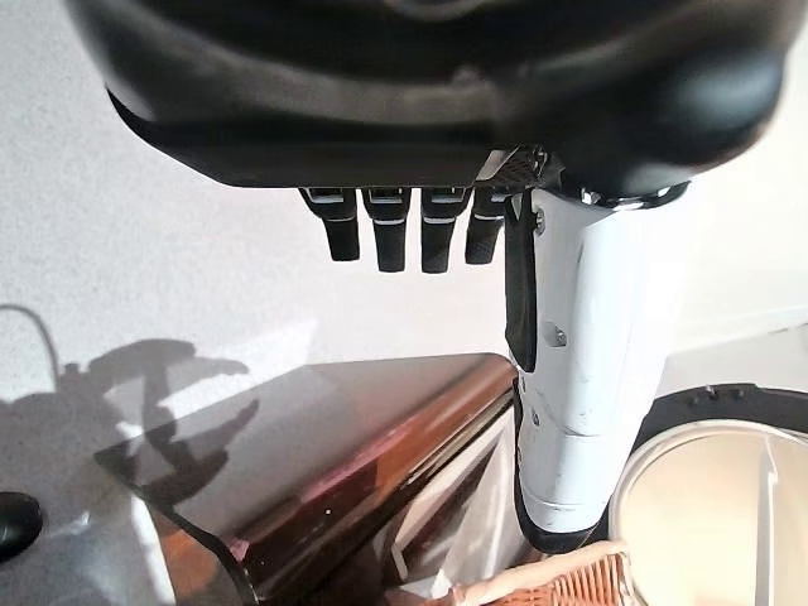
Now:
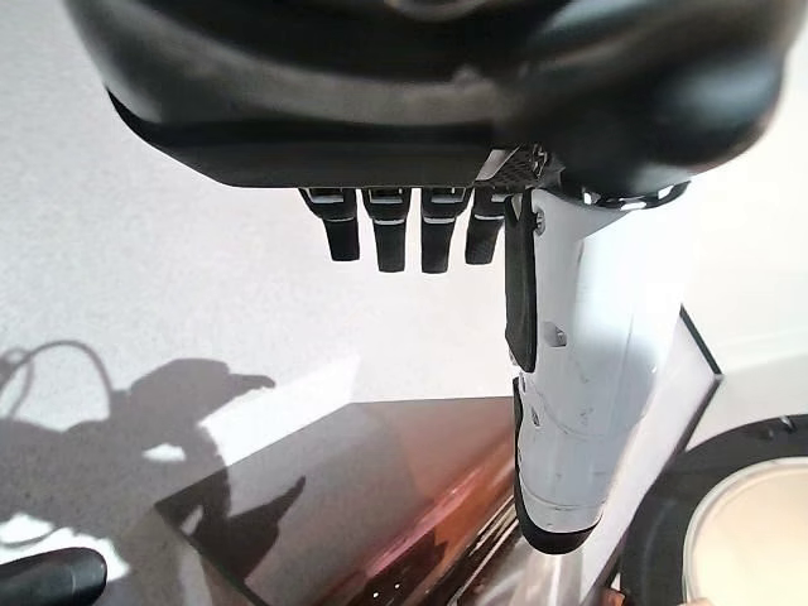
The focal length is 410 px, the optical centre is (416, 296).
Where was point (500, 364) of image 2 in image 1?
[457, 333]
